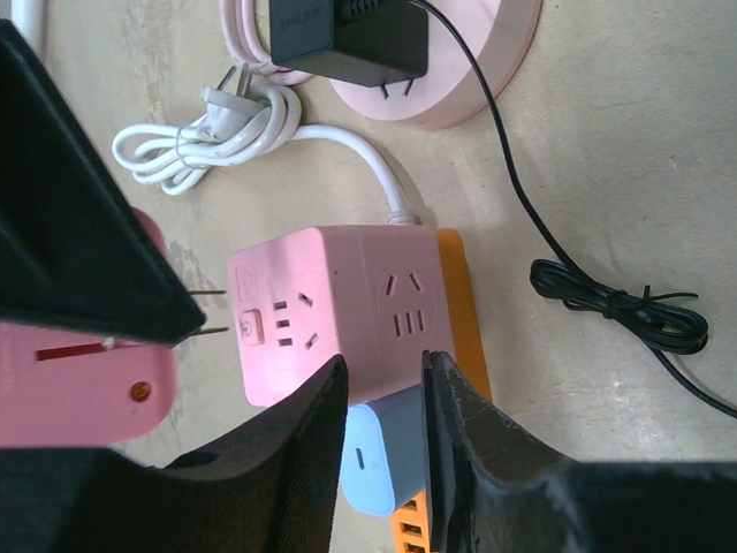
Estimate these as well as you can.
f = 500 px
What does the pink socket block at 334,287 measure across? 2.2 in
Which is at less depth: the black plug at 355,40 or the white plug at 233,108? the black plug
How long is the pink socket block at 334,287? 3.1 in
